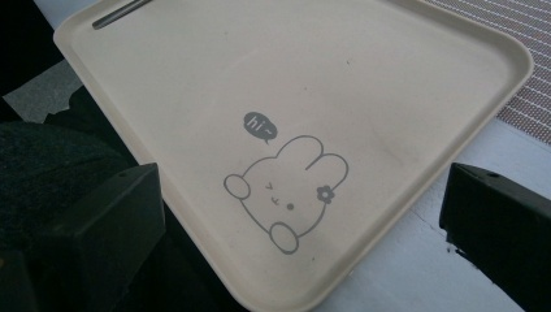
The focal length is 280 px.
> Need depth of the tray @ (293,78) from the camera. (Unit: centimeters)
about 23.6 cm
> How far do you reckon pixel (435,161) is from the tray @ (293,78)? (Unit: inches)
about 4.9 in
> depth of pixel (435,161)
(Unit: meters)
about 0.183 m
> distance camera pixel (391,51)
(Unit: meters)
about 0.236 m
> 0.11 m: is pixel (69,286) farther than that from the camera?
no
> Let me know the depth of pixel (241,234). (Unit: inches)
about 7.0 in
